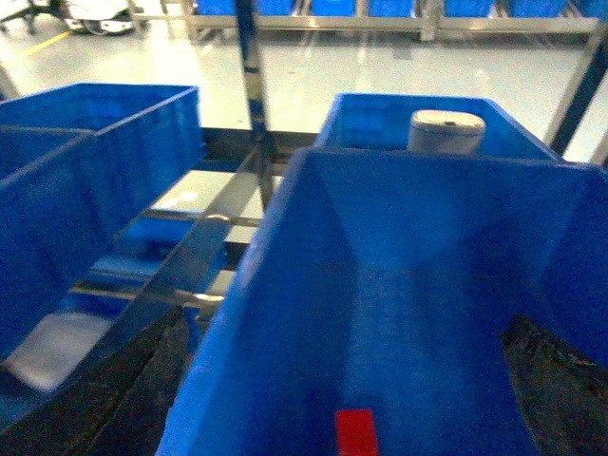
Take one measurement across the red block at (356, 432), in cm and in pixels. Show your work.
Physical span: about 3.2 cm
Edge pixels: (336, 432), (375, 432)
Apparent span = 375 - 336 = 39 px
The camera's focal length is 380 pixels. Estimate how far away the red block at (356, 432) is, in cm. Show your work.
Depth = focal length * physical span / apparent span = 380 * 3.2 / 39 = 31.2 cm
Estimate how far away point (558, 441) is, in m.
0.079
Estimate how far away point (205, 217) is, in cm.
60.7
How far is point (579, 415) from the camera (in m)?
0.074
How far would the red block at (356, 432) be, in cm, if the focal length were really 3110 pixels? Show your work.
Depth = focal length * physical span / apparent span = 3110 * 3.2 / 39 = 255.2 cm
